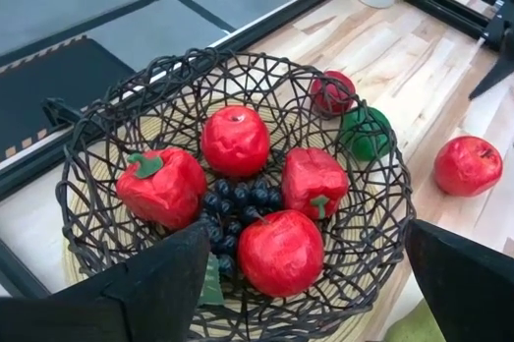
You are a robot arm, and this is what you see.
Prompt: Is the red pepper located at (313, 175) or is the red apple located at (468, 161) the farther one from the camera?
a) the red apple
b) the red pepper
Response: a

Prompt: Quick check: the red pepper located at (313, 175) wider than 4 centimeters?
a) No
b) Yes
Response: b

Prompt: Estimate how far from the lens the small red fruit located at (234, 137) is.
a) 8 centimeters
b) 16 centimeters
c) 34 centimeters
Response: c

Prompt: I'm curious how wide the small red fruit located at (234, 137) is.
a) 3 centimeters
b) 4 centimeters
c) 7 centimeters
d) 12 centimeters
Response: c

